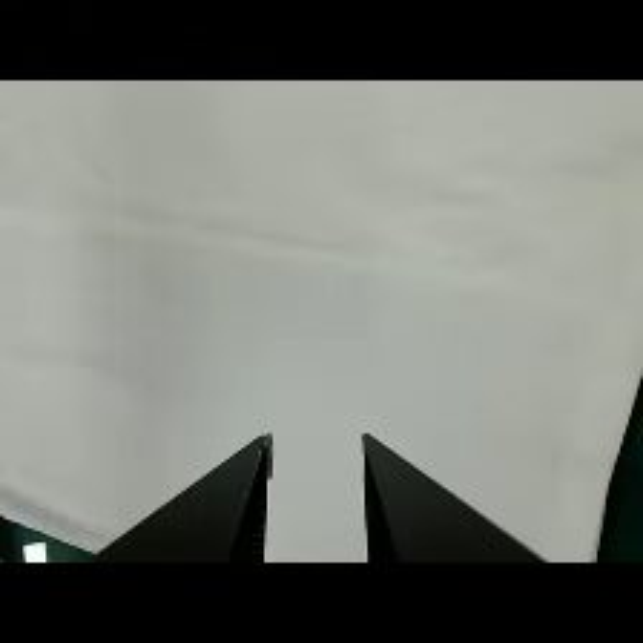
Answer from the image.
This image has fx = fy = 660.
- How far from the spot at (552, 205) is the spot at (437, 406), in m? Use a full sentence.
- The spot at (552, 205) lies at a distance from the spot at (437, 406) of about 0.105 meters.
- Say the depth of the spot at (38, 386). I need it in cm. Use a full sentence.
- The camera is separated from the spot at (38, 386) by 43.9 centimeters.
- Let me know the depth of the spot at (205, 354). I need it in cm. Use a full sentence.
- Measured from the camera, the spot at (205, 354) is 37.5 centimeters away.
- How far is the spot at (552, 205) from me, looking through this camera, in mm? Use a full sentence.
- In camera coordinates, the spot at (552, 205) has a depth of 277 millimeters.
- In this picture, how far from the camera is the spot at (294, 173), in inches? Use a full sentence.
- The distance from the camera to the spot at (294, 173) is 12.8 inches.
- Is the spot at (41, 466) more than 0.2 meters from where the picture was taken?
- Yes.
